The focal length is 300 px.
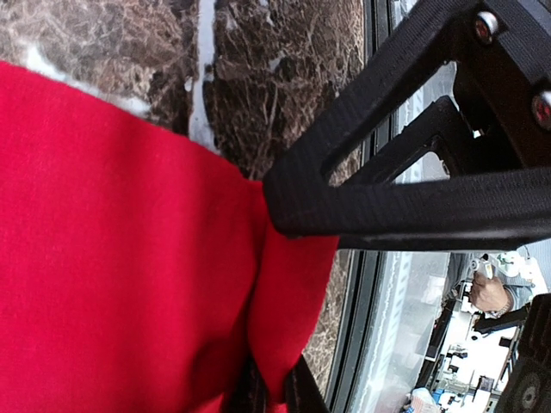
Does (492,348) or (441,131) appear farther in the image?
(492,348)

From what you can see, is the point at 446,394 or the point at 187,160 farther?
the point at 446,394

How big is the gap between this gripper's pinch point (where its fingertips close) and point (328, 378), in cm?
8.2

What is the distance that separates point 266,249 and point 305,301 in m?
0.017

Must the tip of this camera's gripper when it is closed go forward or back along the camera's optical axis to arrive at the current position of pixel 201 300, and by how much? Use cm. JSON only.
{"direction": "back", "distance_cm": 2.3}

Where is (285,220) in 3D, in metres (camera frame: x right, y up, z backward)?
(0.004, -0.003, -0.068)

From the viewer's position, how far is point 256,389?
6.6 cm

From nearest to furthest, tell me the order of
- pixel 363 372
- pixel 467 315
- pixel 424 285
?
pixel 363 372
pixel 424 285
pixel 467 315

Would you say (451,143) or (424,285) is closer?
(451,143)

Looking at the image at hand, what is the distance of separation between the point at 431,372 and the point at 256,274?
741mm

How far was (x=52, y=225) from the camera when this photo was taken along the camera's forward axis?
4.0 cm

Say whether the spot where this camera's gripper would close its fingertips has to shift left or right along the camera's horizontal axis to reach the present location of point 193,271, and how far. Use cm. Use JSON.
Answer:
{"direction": "left", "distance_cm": 1.9}

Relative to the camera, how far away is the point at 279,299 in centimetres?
7.5

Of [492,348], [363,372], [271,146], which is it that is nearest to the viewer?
[271,146]

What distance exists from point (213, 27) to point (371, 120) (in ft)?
0.158

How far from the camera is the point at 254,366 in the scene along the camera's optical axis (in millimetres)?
76

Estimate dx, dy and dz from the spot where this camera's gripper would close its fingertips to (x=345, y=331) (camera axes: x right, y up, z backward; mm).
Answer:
(42, -19, -64)

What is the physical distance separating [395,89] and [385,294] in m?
0.169

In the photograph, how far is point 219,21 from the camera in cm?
7.0

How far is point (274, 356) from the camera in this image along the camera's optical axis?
0.074 meters

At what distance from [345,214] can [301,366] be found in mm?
47

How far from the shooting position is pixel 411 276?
0.249 metres

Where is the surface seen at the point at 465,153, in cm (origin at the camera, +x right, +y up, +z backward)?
(7.1, 2.0, -9.0)

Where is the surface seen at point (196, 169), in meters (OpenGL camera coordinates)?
(-0.016, 0.008, -0.063)

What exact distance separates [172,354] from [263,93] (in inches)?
3.00

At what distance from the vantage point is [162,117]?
2.45 inches

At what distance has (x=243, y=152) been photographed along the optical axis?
82 mm
